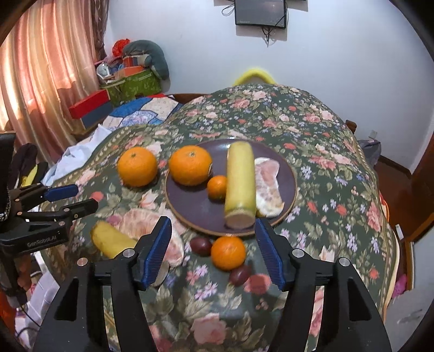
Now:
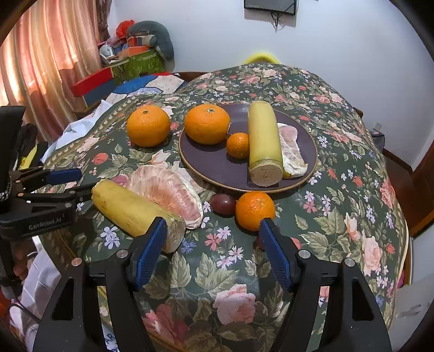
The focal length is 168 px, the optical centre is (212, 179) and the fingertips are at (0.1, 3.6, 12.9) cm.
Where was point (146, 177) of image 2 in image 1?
[136, 220]
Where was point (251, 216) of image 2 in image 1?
[222, 259]
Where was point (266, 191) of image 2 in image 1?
[239, 234]
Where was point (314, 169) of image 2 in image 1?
[292, 205]
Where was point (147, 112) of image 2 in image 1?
[135, 156]
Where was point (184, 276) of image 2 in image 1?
[168, 305]
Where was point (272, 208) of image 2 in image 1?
[241, 252]
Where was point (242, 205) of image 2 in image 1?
[215, 250]
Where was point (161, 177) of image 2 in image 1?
[148, 221]
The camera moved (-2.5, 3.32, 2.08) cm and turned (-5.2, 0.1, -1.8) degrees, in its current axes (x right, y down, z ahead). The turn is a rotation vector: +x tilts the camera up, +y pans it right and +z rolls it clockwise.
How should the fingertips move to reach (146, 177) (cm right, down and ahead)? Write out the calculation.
Match in image 1: (136, 220)
Lens distortion: too large to triangulate
Estimated depth ≈ 17.3 cm
Right of the camera ≈ -7.1 cm
Down from the camera ≈ -0.2 cm
From the fingertips = (right, down, depth) − fingertips = (-7.1, -0.2, 17.3) − (0.1, 3.6, 12.9) = (-7.2, -3.8, 4.4) cm
Between the fingers? no
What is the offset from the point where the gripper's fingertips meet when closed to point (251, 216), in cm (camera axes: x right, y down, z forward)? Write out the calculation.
Match in image 1: (222, 259)
Lens distortion: small
With the camera's turn undone = (222, 259) rotated by (5.2, -0.1, 1.8) degrees = (219, 241)
Disparity in x = 219 − 251 = -32 px
Pixels from centre = 219 − 212 = 7 px
Depth = (focal length × move right − pixels from centre × move ahead) / disparity = (168 × (-2.5) − 7 × 2.08) / (-32) = (-420 − 14.56) / (-32) = -434.56 / (-32) = 13.6 cm
Right of the camera ≈ 3.3 cm
Down from the camera ≈ 3.1 cm
From the fingertips = (right, down, depth) − fingertips = (3.3, 3.1, 13.6) − (0.1, 3.6, 12.9) = (3.2, -0.5, 0.7) cm
Between the fingers? maybe
